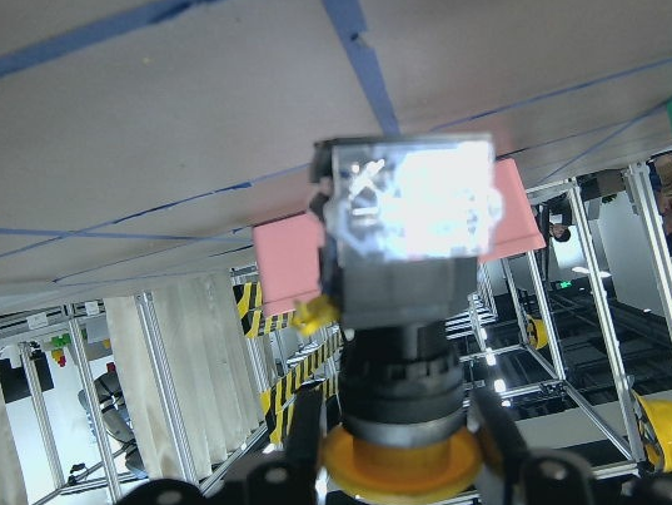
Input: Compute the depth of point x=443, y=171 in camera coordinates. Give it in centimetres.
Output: Roughly 11.2 cm
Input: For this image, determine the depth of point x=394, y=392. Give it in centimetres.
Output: Roughly 12.1 cm
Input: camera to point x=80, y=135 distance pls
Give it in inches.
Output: Roughly 8.3 in
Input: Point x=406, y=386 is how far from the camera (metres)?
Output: Roughly 0.121 m
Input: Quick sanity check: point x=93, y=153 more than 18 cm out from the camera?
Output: Yes
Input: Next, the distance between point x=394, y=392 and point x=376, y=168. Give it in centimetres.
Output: Roughly 4.7 cm
